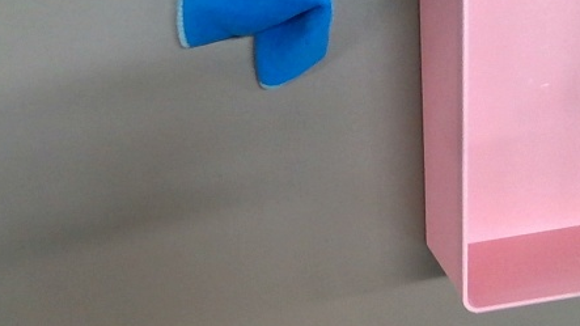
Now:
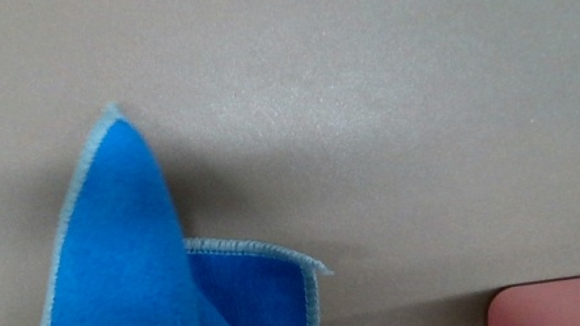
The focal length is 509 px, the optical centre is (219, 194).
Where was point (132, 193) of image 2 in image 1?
out of view
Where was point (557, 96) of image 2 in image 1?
out of view
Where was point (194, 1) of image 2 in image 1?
out of view
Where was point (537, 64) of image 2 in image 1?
out of view
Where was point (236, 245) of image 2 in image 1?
out of view
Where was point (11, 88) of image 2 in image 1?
out of view
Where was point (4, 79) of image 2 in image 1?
out of view
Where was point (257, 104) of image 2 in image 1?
out of view
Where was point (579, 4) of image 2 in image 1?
out of view
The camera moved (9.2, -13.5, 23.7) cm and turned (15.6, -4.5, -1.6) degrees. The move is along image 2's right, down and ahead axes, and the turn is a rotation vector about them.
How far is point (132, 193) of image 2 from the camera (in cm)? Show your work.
In image 1: out of view, so can't triangulate
Depth ≈ 20.4 cm
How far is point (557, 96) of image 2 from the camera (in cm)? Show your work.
In image 1: out of view, so can't triangulate
Depth ≈ 20.5 cm
